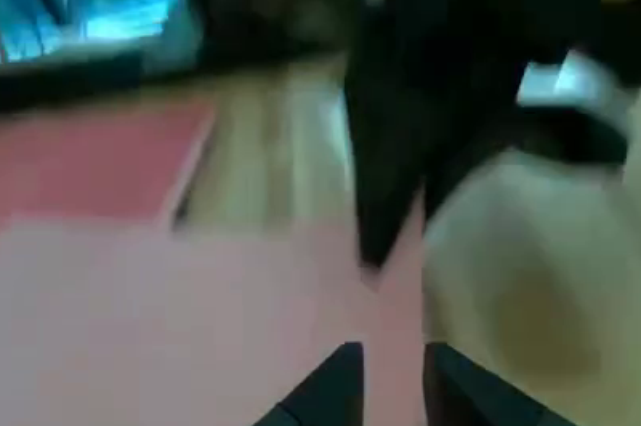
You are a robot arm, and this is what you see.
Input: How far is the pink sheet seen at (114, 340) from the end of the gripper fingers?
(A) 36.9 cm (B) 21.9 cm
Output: (B) 21.9 cm
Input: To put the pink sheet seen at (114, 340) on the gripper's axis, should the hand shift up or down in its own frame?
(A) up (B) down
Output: (B) down
